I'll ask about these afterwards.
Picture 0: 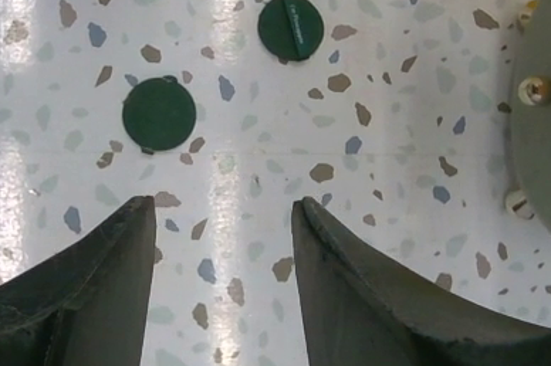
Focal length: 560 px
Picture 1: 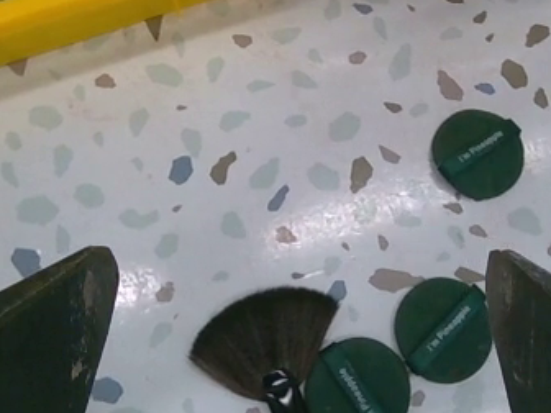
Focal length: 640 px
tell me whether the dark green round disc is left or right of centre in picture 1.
Right.
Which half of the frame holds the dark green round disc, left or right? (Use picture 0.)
Left.
